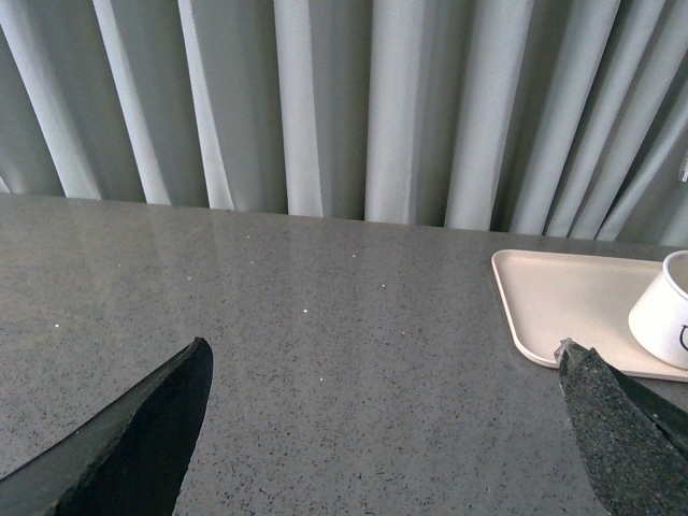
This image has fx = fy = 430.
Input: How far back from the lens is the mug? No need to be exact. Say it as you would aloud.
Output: Four hundred five millimetres
